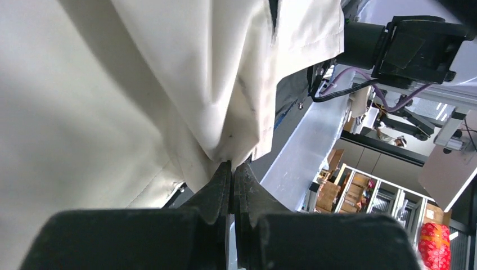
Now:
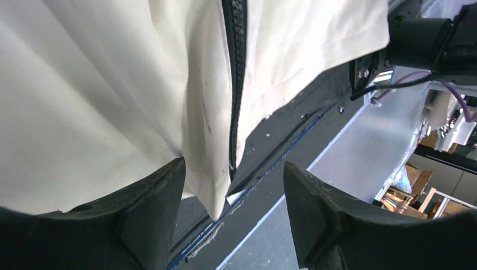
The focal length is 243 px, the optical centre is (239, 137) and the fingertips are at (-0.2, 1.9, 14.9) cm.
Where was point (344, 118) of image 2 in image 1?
[301, 114]
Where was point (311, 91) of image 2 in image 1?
[279, 91]
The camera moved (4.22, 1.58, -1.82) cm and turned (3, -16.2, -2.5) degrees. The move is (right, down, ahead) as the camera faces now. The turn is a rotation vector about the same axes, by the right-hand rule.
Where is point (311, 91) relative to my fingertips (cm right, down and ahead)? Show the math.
Match in image 1: (279, 91)
Lens distortion: small
Without the rotation = (279, 91) rotated by (-3, 16.2, 2.5) degrees = (356, 104)
Shift in x = 356 − 311 = 45 px
Pixels from centre = 356 − 239 = 117 px
Depth = (focal length × move right − pixels from centre × move ahead) / shift = (243 × 4.22 − 117 × (-1.82)) / 45 = (1025.46 − (-212.94)) / 45 = 1238.4 / 45 = 27.5 cm
Right of the camera = (x − centre x) × depth / focal length = (311 − 239) × 27.5 / 243 = 8.1 cm
Down from the camera = (y − centre y) × depth / focal length = (91 − 137) × 27.5 / 243 = -5.2 cm
From the fingertips = (right, down, depth) − fingertips = (8.1, -5.2, 27.5) − (-0.2, 1.9, 14.9) = (8.3, -7.1, 12.6) cm
Between the fingers? no
